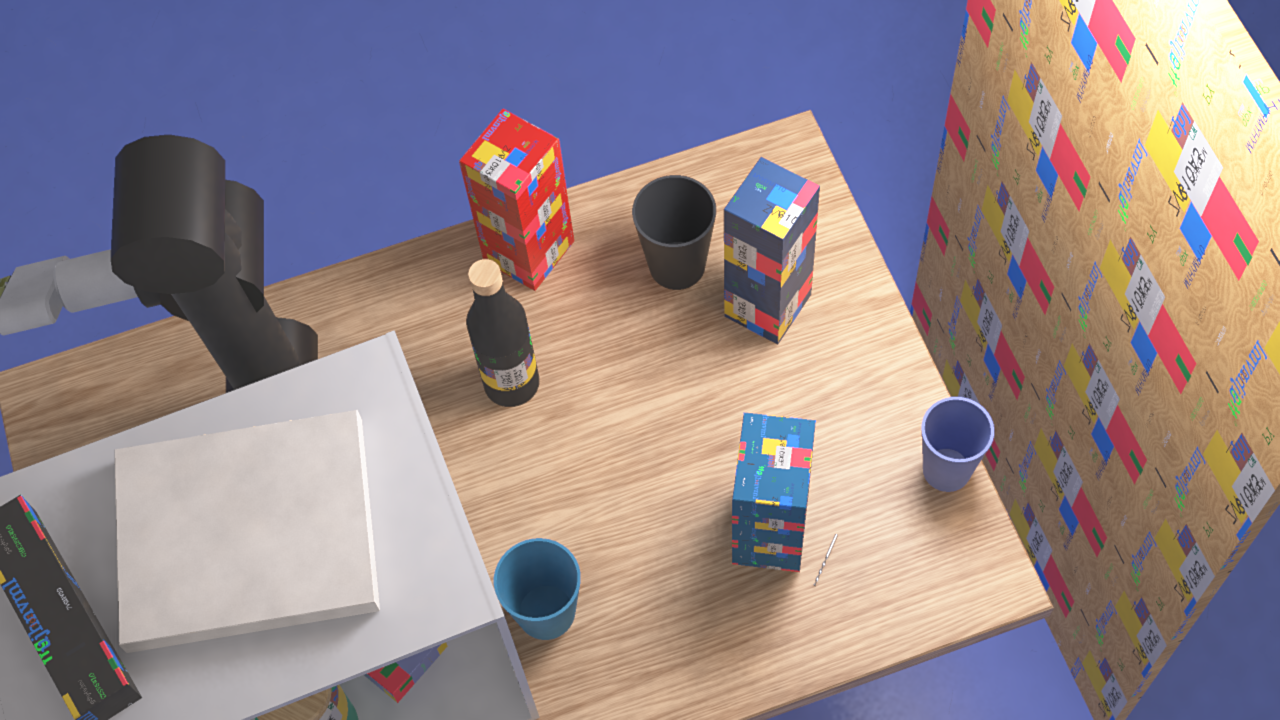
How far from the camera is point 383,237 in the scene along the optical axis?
277.9 cm

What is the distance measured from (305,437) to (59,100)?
5.411 feet

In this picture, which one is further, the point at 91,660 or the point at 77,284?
the point at 77,284

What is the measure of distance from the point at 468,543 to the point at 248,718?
224 mm

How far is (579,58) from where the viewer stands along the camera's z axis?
291.9 cm

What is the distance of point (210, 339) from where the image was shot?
5.314 ft

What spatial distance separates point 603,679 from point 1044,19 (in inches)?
30.99

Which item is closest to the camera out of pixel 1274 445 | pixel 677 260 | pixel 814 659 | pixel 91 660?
pixel 91 660

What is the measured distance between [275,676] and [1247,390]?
0.89 meters

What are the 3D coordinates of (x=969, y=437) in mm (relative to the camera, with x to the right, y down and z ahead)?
(331, 78, 1784)

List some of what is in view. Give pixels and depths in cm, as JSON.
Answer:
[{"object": "box", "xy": [769, 249], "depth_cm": 172.6}, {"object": "cup", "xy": [954, 439], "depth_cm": 180.2}]

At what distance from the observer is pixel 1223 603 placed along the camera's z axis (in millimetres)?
2447

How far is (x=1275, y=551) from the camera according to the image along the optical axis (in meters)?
2.48

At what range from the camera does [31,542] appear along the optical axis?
1456 mm

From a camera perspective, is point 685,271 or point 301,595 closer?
point 301,595

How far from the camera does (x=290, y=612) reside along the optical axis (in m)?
1.44

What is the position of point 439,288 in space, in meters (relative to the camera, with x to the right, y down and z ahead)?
(-0.219, -0.078, 1.939)

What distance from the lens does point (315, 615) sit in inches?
56.74
